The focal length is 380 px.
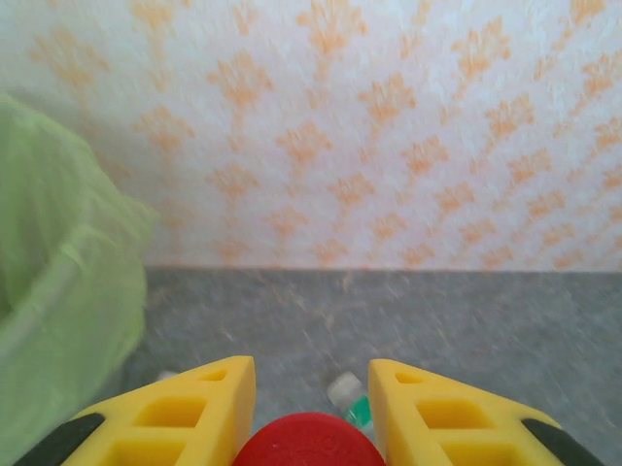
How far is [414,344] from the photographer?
0.53 metres

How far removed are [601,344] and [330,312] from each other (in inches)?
17.17

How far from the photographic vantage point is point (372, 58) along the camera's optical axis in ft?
1.12

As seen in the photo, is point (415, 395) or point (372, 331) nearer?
point (415, 395)

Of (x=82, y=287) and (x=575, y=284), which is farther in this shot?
(x=575, y=284)

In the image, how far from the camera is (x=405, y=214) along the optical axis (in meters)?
0.52

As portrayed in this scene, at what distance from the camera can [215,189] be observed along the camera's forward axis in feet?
1.46

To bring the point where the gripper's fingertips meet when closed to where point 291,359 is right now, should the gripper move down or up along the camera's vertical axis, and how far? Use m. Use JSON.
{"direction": "down", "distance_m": 0.125}

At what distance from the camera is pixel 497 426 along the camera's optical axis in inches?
2.39

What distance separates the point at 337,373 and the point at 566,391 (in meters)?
0.33

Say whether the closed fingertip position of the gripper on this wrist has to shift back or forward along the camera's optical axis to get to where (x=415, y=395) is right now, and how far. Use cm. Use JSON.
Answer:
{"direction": "back", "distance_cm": 2.3}

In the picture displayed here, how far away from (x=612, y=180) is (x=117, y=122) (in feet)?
2.00

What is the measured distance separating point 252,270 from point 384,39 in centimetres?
35.0

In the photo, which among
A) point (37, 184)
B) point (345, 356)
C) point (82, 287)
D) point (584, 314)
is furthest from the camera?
point (584, 314)

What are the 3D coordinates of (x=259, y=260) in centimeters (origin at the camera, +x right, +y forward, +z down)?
(-6.8, 55.9, 3.9)

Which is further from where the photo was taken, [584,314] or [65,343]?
[584,314]

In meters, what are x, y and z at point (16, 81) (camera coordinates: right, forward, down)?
(-0.249, 0.325, -0.131)

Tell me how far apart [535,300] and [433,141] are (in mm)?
376

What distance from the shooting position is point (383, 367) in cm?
8.3

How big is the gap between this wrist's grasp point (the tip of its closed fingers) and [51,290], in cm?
16.9

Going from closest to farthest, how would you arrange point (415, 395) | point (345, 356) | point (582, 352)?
1. point (415, 395)
2. point (345, 356)
3. point (582, 352)

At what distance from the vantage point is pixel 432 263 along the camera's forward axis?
0.62 metres

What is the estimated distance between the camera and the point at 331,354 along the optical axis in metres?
0.50

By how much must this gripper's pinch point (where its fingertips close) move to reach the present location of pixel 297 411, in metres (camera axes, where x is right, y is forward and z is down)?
(-0.011, 0.354, 0.174)

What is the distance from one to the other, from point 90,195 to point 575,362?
664 millimetres

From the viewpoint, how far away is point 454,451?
5.8 centimetres

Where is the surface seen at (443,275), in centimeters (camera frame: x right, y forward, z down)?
(22.4, 62.3, 6.8)
